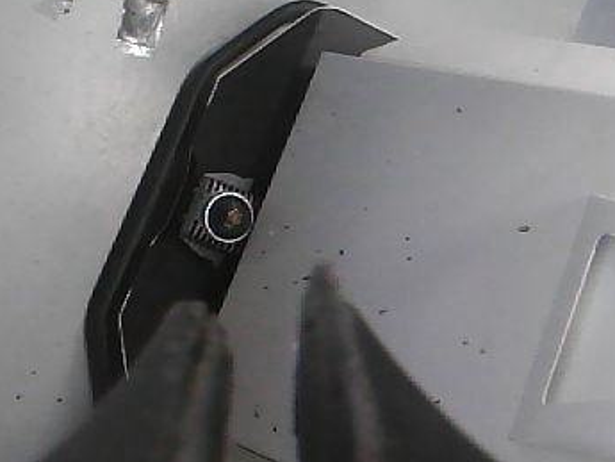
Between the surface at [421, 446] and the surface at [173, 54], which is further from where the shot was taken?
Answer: The surface at [173, 54].
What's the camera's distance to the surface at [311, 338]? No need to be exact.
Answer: Around 12 cm.
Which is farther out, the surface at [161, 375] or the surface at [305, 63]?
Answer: The surface at [305, 63].
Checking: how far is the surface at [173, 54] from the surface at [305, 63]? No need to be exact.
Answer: Around 15 cm.
